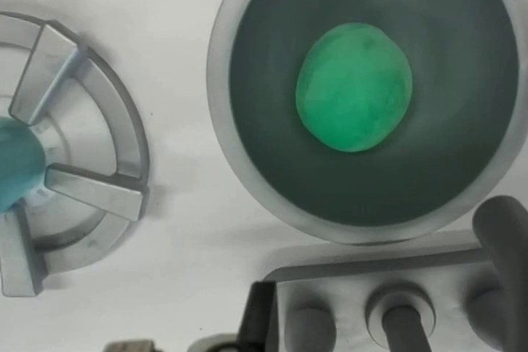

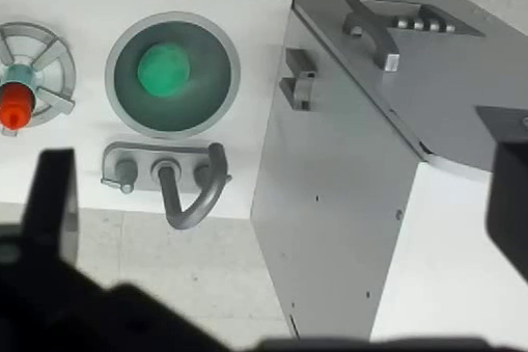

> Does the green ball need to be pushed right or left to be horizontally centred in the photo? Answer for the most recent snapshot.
right
